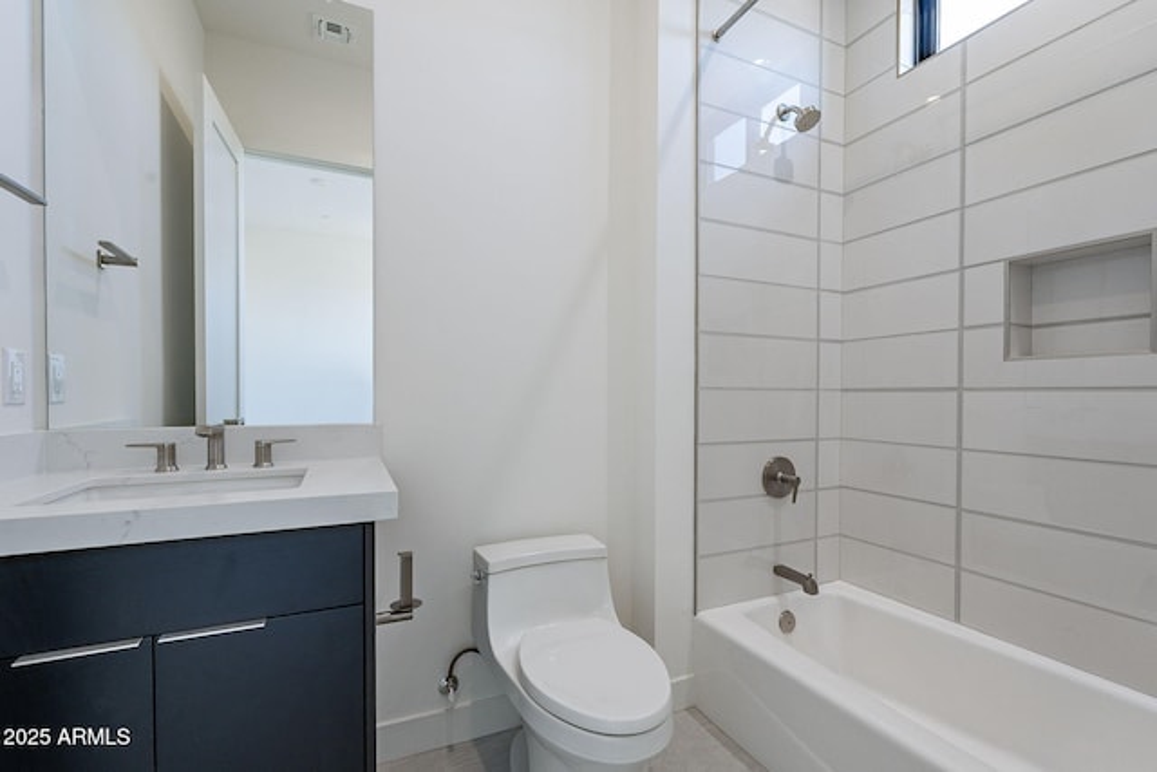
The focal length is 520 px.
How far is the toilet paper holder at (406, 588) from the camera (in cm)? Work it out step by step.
Opposite edges: (409, 550), (383, 625)
Actual span ≈ 20.6 cm
Apparent span = √((409 − 383)² + (625 − 550)²) = 79 px
Depth = focal length × actual span ÷ apparent span = 520 × 20.6 ÷ 79 = 135.6 cm
